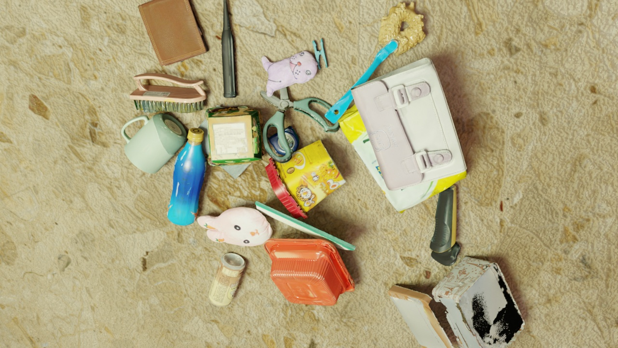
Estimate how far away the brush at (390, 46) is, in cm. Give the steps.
Opposite edges: (325, 114), (422, 19)
True size across the view: about 24.7 cm
Size in pixels = sqrt((422 - 325)^2 + (114 - 19)^2) = 136 px
Focal length: about 440 px
Distance = focal length * true size / size in pixels = 440 * 24.7 / 136 = 79.9 cm
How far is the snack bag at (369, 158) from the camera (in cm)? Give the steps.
Opposite edges: (338, 120), (451, 186)
True size across the view: about 25.2 cm
Size in pixels = sqrt((451 - 338)^2 + (186 - 120)^2) = 131 px
Distance = focal length * true size / size in pixels = 440 * 25.2 / 131 = 84.6 cm
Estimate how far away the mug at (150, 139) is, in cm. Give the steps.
Opposite edges: (173, 116), (130, 161)
True size across the view: about 12.8 cm
Size in pixels = sqrt((173 - 130)^2 + (161 - 116)^2) = 62 px
Distance = focal length * true size / size in pixels = 440 * 12.8 / 62 = 90.8 cm
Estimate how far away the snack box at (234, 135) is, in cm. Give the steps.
Opposite edges: (235, 106), (235, 164)
True size across the view: about 11.0 cm
Size in pixels = 164 - 106 = 58 px
Distance = focal length * true size / size in pixels = 440 * 11.0 / 58 = 83.4 cm
